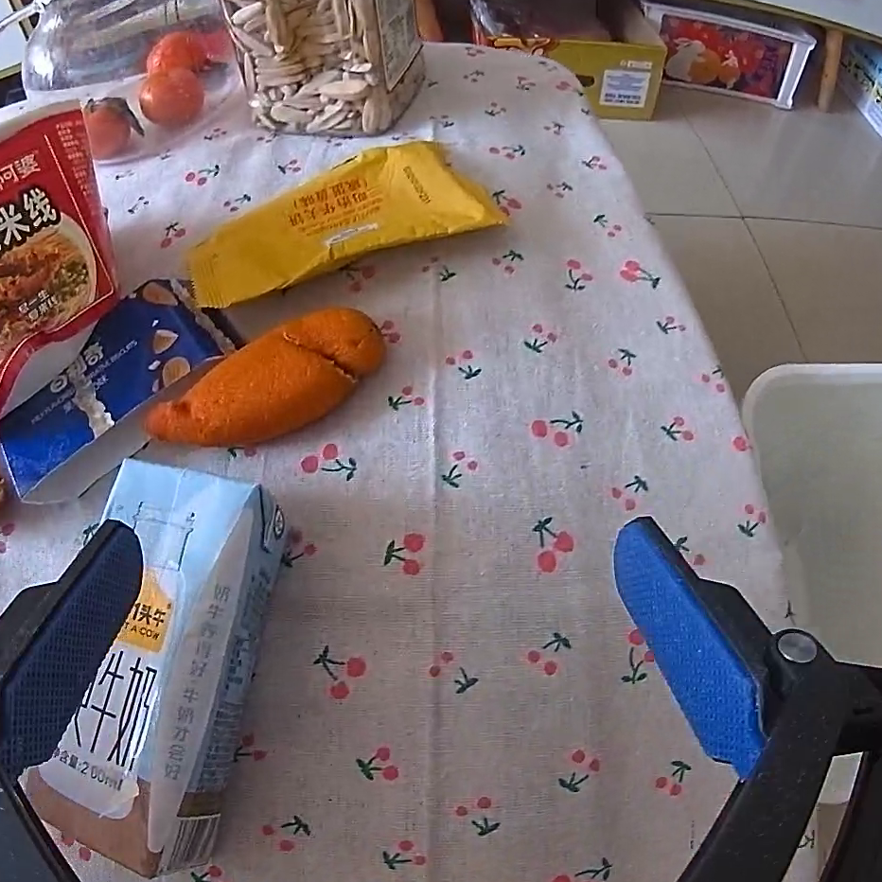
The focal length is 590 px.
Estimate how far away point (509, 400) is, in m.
0.200
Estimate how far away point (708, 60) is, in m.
0.778
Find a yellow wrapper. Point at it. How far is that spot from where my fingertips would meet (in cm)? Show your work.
Where the fingertips would meet: pixel (386, 526), depth: about 12.9 cm
Yellow wrapper: pixel (394, 193), depth: about 24.5 cm
Forward = object depth - fingertip depth = 24.5 - 12.9 = 11.6 cm
Right of the fingertips: about 0.4 cm
Down from the fingertips: about -11.1 cm
Straight-line distance = sqrt(forward^2 + right^2 + down^2) = sqrt(11.6^2 + 0.4^2 + (-11.1)^2) = 16.1 cm
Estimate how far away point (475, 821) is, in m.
0.126
